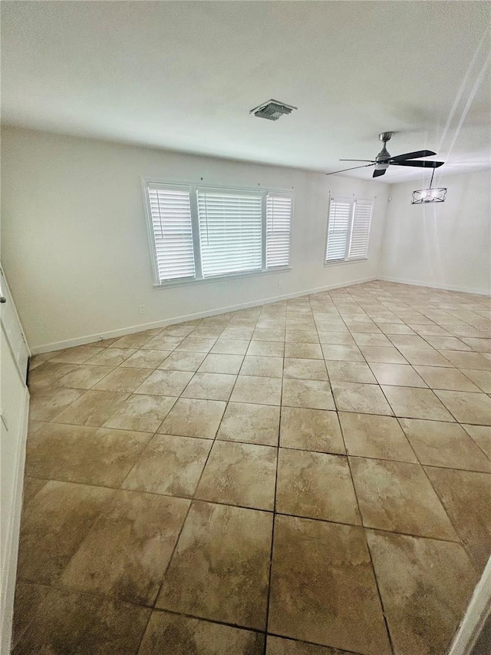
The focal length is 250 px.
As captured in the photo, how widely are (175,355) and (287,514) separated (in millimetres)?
2134

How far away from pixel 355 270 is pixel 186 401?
19.5 feet

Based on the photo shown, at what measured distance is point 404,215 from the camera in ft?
20.7

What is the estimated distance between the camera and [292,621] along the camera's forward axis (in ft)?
3.05

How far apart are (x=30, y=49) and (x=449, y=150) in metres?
4.83

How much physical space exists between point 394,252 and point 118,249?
670 cm

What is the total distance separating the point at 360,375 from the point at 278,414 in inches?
41.9

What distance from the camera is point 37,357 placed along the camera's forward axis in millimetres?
3045

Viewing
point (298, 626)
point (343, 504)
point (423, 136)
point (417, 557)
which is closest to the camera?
point (298, 626)

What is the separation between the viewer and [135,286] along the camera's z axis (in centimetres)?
360

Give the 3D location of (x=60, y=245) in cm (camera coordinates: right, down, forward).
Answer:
(-221, -98, 297)

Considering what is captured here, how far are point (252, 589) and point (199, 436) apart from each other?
91 cm

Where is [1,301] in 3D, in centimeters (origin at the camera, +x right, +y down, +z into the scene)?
(-181, -19, 184)

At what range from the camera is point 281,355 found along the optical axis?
2963mm

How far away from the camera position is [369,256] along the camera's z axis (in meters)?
6.73

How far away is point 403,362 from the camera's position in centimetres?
278

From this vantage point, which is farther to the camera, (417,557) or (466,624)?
(417,557)

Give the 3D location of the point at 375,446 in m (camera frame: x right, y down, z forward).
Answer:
(0.89, 0.81, 1.69)

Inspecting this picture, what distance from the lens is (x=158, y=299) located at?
12.6 ft

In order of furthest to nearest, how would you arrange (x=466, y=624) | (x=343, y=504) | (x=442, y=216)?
1. (x=442, y=216)
2. (x=343, y=504)
3. (x=466, y=624)

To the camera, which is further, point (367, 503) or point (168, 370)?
point (168, 370)

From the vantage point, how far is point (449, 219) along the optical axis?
18.4 ft

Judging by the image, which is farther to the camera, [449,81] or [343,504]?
[449,81]
